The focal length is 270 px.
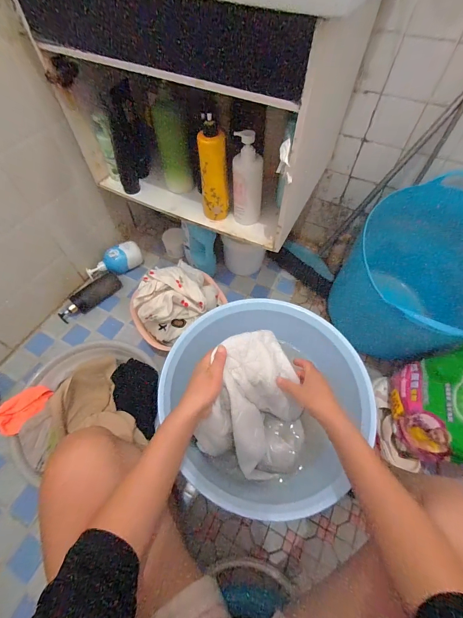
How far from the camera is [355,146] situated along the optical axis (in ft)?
2.697

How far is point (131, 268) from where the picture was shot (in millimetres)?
1047

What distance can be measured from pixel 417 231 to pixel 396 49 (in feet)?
1.520

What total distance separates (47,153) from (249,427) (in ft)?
2.901

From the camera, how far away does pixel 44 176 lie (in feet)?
2.564

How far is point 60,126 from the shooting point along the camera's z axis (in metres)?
0.757

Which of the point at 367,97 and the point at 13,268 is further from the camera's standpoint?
the point at 13,268

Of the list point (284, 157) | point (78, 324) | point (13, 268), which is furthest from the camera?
point (78, 324)

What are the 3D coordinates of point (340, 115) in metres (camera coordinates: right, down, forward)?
(0.301, -0.534, 0.757)

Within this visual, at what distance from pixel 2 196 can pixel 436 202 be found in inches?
47.02

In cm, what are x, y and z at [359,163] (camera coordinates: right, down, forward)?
(39.6, -44.9, 84.8)

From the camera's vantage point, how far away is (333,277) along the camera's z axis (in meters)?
0.972

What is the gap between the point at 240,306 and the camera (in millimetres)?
617

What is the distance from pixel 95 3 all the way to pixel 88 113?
7.95 inches

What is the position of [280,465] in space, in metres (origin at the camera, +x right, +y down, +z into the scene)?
(0.095, 0.305, 0.536)

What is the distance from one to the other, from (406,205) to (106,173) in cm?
90.4

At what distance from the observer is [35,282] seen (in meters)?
0.876

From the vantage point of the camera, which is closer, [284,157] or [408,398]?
[284,157]

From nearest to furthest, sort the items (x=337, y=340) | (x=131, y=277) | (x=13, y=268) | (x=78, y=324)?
1. (x=337, y=340)
2. (x=13, y=268)
3. (x=78, y=324)
4. (x=131, y=277)

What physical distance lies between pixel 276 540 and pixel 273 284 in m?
0.766

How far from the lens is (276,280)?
107.1cm

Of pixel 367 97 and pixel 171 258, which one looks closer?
pixel 367 97

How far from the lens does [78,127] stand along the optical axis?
0.701 meters
